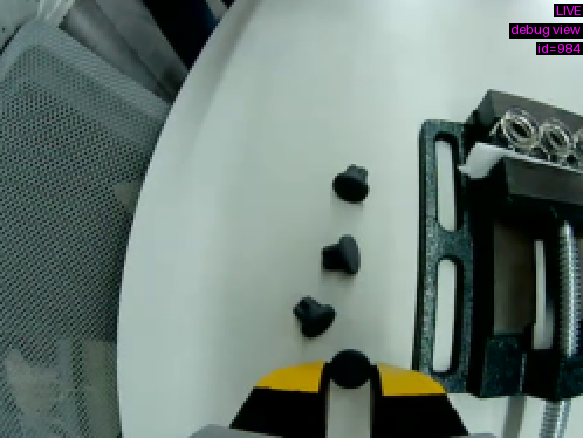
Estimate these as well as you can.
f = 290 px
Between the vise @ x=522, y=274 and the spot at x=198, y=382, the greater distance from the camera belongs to the spot at x=198, y=382.
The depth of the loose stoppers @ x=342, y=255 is 130 millimeters.
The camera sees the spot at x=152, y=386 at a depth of 142 millimeters.
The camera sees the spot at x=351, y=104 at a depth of 170 millimeters.
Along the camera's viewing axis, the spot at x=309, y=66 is 189 millimeters out.
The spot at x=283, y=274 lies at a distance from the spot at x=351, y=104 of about 112 millimeters.
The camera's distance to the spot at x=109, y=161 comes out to 188 millimeters.
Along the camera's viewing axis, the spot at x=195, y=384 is 138 millimeters out.
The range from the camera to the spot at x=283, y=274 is 146 millimeters.
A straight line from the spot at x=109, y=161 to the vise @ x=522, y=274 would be 267 millimeters long.
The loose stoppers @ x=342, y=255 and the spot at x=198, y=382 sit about 107 millimeters from each other.
